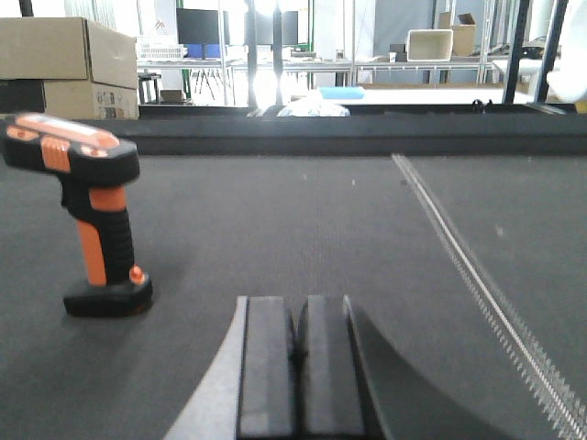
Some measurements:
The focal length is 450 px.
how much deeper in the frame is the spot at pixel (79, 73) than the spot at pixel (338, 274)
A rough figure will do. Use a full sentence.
In this image, the spot at pixel (79, 73) is behind the spot at pixel (338, 274) by roughly 52 cm.
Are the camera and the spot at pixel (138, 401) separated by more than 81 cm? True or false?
false
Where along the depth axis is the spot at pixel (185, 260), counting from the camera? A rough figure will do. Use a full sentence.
The range from the camera to the spot at pixel (185, 260) is 54 cm.
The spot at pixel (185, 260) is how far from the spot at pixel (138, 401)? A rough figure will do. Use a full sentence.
In the real scene, the spot at pixel (138, 401) and the spot at pixel (185, 260) are separated by 22 cm, point to point.
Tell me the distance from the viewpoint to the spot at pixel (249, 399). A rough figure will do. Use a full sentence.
From the lens, the spot at pixel (249, 399) is about 8 cm away.
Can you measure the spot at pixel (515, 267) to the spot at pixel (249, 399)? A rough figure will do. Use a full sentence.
A straight line from the spot at pixel (515, 267) to the spot at pixel (249, 399) would be 49 cm long.
